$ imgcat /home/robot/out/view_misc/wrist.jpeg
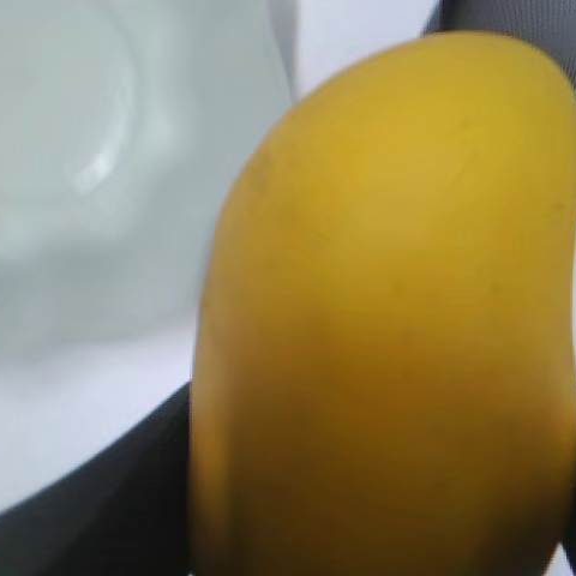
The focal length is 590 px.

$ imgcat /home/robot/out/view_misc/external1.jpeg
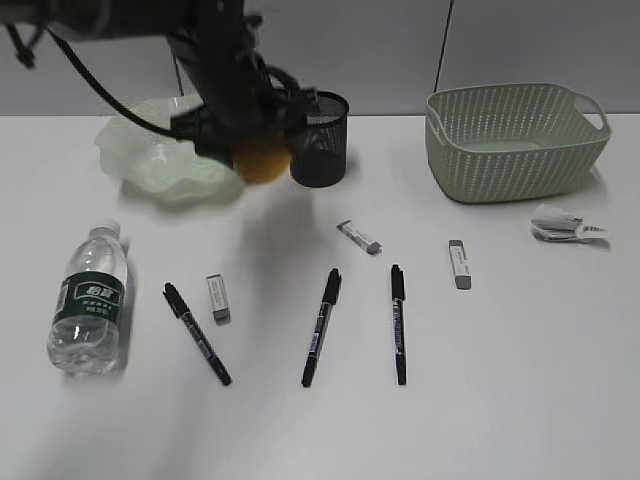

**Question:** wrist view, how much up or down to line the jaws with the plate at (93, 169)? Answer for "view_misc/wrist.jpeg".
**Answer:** Nudge it 3.1 cm up.

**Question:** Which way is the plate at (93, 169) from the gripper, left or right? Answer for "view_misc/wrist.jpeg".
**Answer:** I'm going with left.

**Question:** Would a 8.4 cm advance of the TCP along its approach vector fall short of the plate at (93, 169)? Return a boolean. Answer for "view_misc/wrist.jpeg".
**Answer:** True

